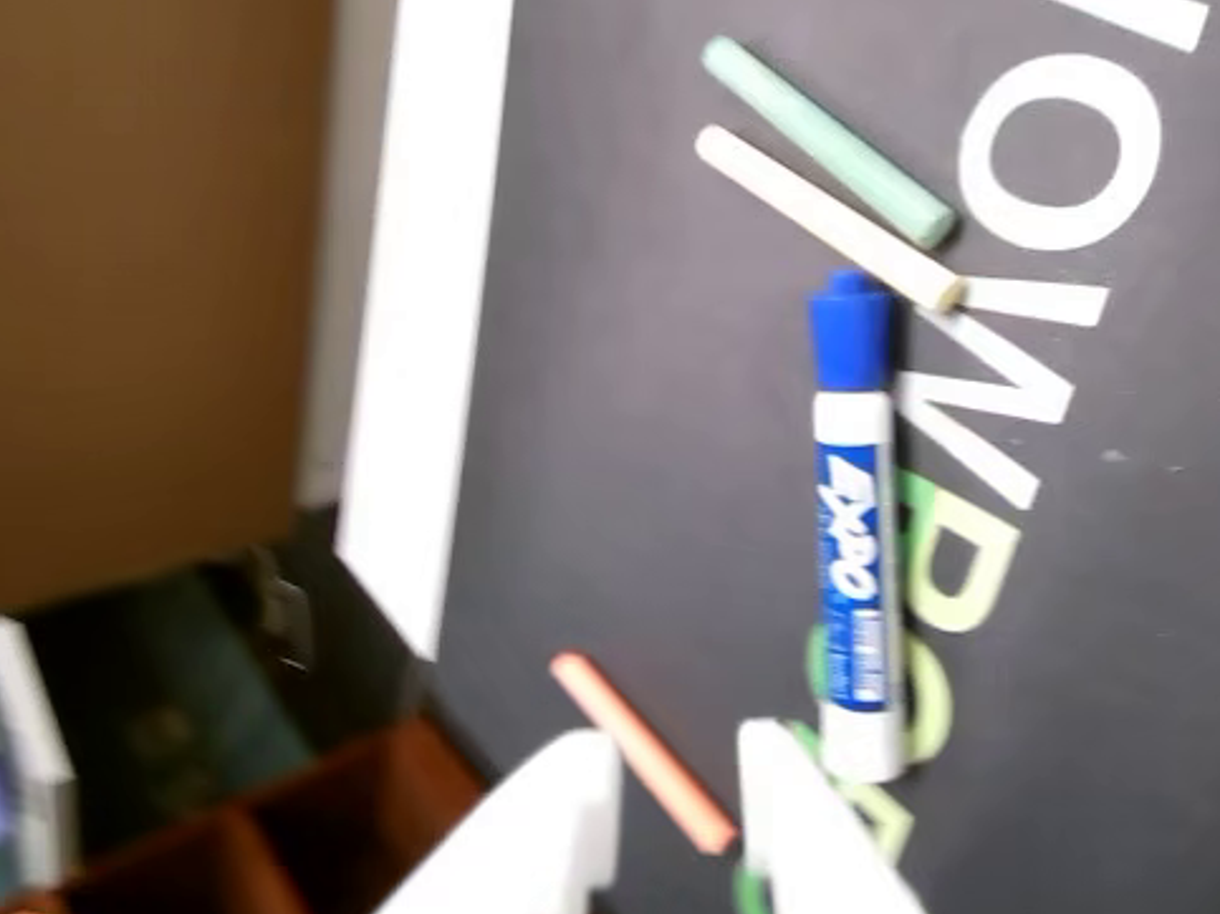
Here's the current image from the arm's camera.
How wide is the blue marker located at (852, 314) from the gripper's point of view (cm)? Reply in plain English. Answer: For the blue marker located at (852, 314), the width is 1.7 cm.
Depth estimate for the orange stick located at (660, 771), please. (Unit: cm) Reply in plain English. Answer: From the viewpoint of this photo, the orange stick located at (660, 771) is 27.5 cm away.
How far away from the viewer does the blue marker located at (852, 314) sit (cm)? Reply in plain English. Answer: In this image, the depth of the blue marker located at (852, 314) is roughly 19.9 cm.
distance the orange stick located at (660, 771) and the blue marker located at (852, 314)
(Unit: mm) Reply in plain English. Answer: The orange stick located at (660, 771) and the blue marker located at (852, 314) sit about 166 mm from each other.
